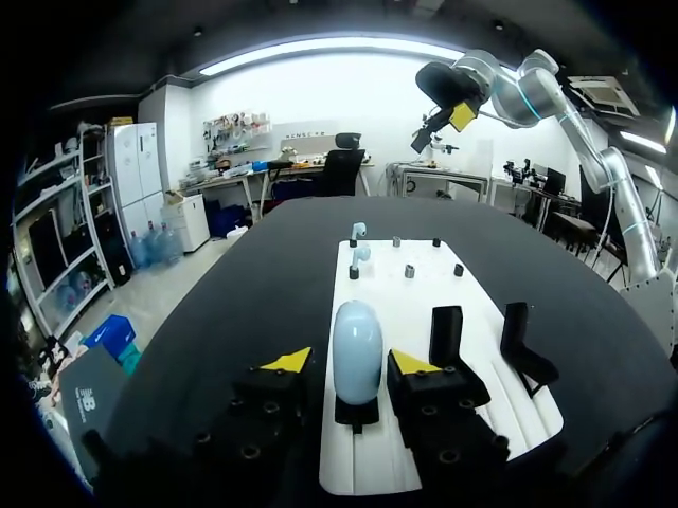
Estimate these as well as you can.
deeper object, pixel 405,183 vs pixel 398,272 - Pixel 405,183.
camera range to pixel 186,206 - 1.91 m.
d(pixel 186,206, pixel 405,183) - 2.41 m.
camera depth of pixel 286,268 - 0.28 m.
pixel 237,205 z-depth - 2.54 m.
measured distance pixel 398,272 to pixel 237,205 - 2.89 m.
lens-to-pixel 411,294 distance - 0.21 m.
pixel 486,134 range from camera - 2.45 m.
